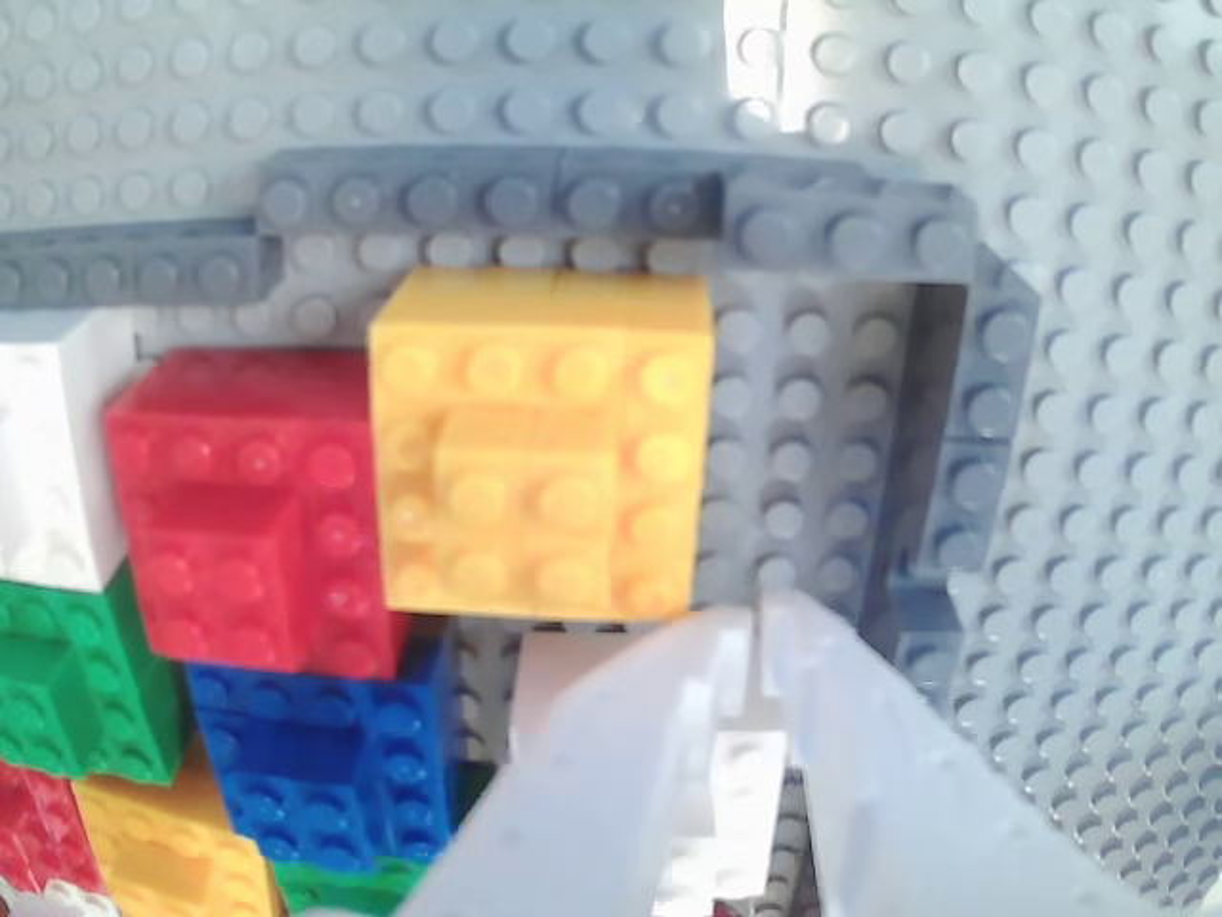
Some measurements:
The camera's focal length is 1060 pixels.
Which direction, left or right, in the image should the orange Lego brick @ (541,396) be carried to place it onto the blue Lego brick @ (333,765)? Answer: left
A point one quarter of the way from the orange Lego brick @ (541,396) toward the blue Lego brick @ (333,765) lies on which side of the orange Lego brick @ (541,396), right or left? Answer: left
